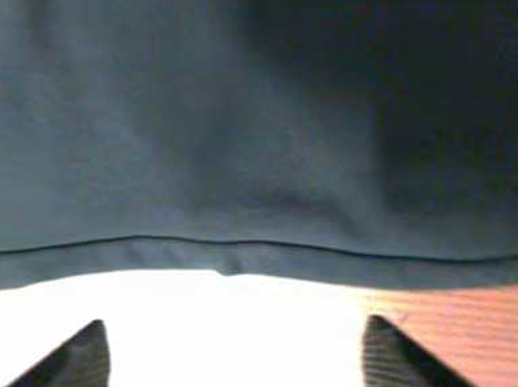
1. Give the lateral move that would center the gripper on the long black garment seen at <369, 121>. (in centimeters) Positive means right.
3.8
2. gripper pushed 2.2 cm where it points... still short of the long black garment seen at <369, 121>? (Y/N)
Y
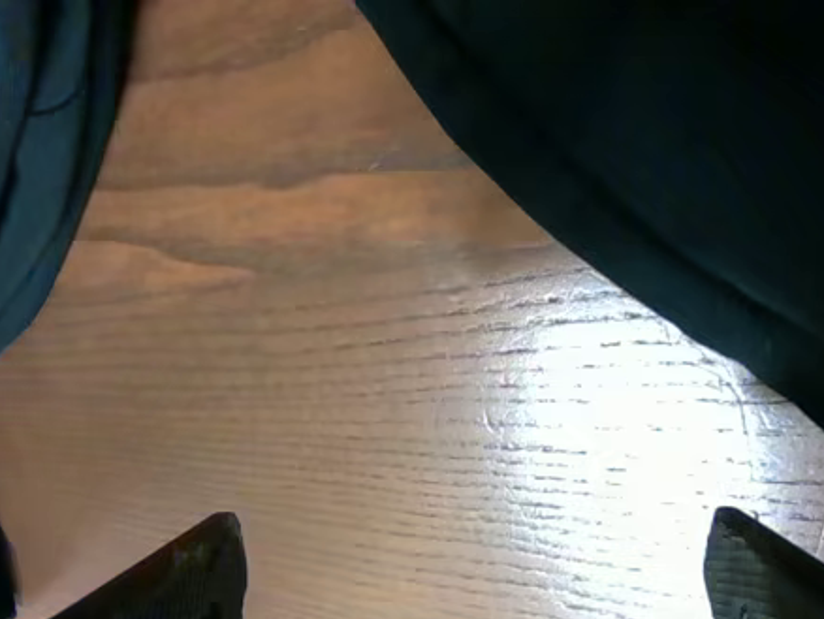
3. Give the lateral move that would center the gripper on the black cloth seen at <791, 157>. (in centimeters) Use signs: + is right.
4.9
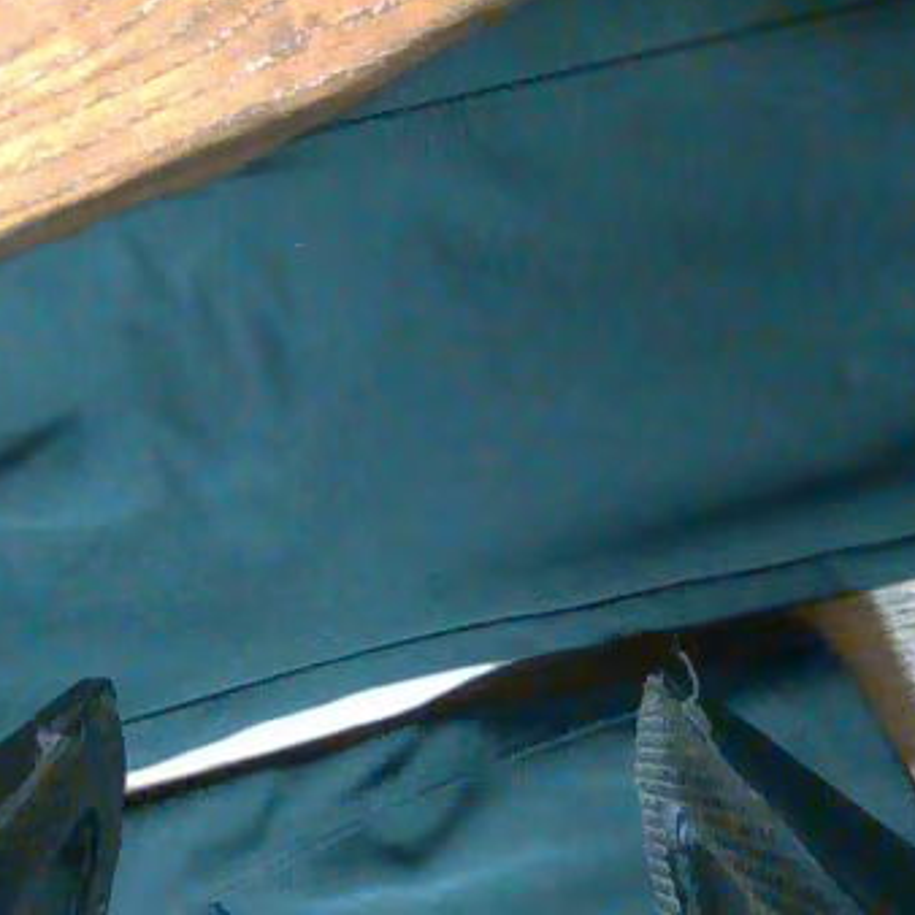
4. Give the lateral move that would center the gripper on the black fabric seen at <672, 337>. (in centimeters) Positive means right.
6.2
